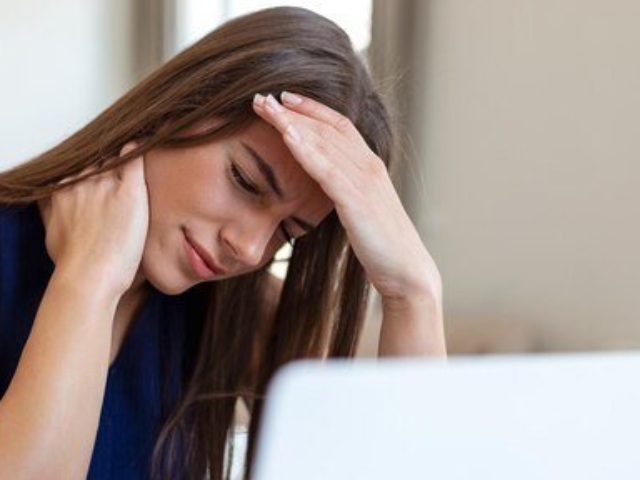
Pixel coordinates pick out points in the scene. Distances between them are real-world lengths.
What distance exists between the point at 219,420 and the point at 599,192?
2297mm

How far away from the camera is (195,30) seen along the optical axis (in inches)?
176

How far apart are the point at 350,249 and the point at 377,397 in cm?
84

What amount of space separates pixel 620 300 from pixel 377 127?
2.25 metres

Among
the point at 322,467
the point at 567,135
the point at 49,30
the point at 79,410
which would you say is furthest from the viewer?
the point at 49,30

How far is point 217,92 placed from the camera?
972 mm

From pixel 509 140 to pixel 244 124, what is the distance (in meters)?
2.54

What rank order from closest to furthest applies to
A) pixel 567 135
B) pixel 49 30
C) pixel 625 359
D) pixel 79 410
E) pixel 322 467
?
pixel 322 467 → pixel 625 359 → pixel 79 410 → pixel 567 135 → pixel 49 30

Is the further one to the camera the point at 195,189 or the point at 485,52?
the point at 485,52

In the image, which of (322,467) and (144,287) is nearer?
(322,467)

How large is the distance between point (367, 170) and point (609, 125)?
2335 mm

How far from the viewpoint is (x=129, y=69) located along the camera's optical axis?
4.61 meters

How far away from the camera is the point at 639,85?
3.13 metres

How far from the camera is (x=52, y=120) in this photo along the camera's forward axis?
14.1ft

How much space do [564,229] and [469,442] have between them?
2.97 metres

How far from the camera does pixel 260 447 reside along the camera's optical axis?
1.13 feet

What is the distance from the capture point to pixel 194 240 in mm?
975

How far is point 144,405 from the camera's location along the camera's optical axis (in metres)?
1.10

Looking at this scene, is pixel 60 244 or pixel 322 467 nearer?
pixel 322 467

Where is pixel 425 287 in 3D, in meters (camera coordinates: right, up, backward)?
(0.11, -0.05, -1.06)

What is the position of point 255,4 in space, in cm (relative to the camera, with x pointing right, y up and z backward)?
(-28, 102, -428)

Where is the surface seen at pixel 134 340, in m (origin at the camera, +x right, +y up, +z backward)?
(-0.21, -0.12, -1.12)

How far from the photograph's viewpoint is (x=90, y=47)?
4.44 m
